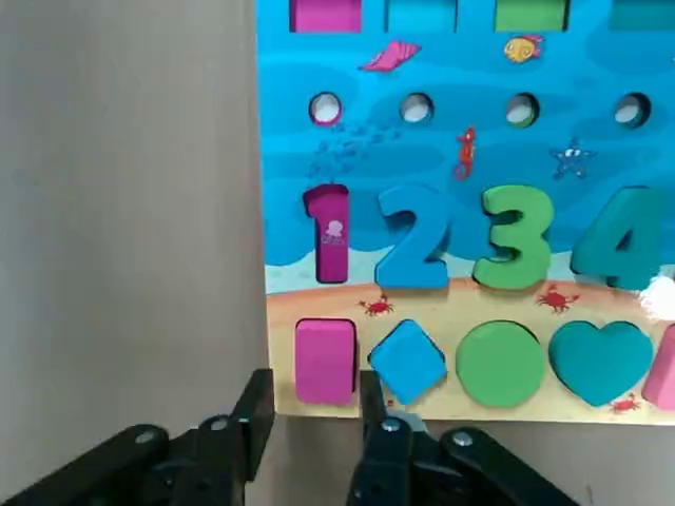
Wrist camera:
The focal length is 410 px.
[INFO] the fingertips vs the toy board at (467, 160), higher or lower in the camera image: lower
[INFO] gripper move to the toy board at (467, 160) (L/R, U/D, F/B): right 5.5cm; up 8.7cm; forward 0.4cm
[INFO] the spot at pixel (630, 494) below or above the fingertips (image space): below
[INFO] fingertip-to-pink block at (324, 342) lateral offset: right 0.2cm
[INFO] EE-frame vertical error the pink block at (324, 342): up 1.7cm
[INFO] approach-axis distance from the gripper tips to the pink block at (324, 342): 0.7cm
